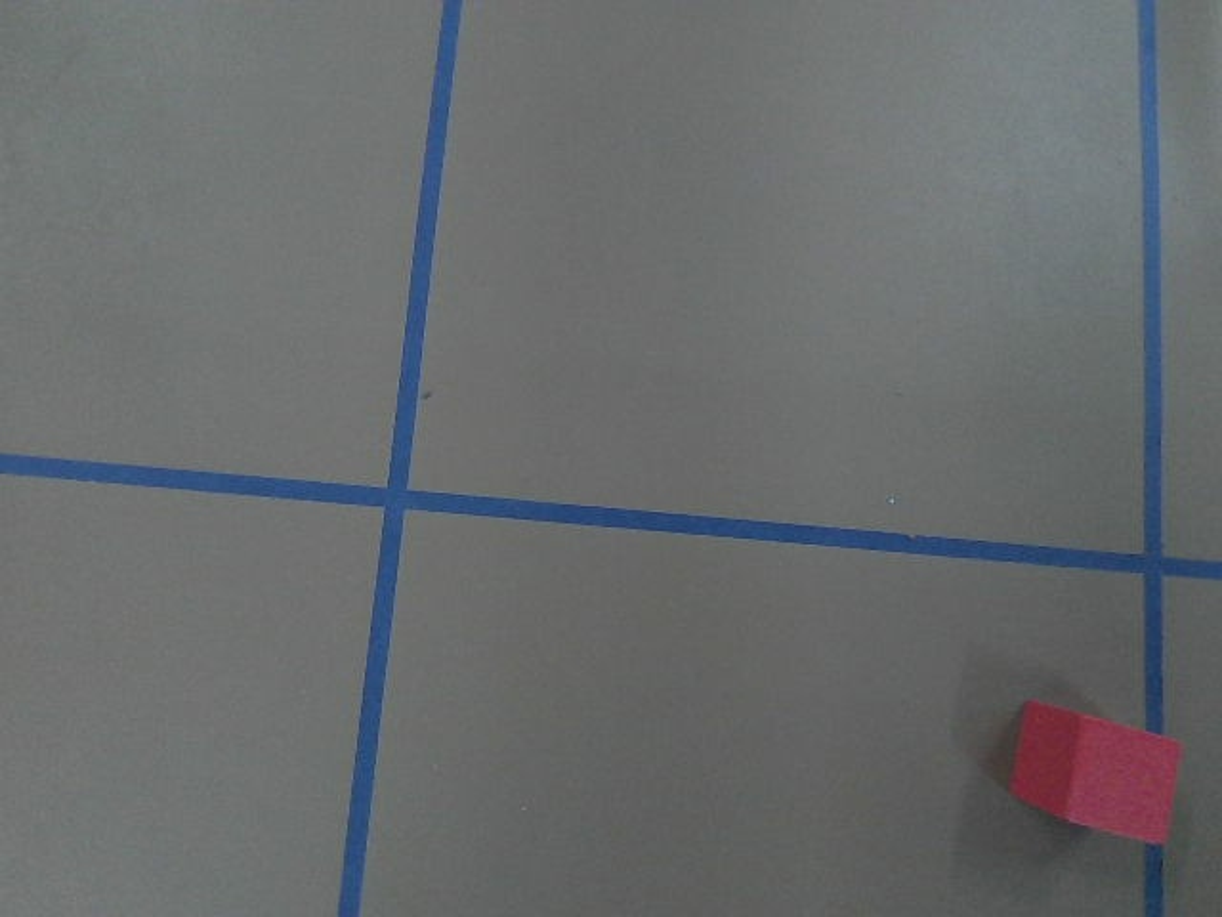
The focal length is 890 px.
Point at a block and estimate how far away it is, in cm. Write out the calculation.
Location: (1095, 767)
Opposite edges: (1081, 826), (1108, 721)
Span in pixels = √((1108 − 1081)² + (826 − 721)²) = 108 px
Actual span ≈ 5.0 cm
Depth = focal length × actual span / span in pixels = 890 × 5.0 / 108 = 41.2 cm
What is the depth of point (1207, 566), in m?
0.477
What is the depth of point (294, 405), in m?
0.453
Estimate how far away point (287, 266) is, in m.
0.462
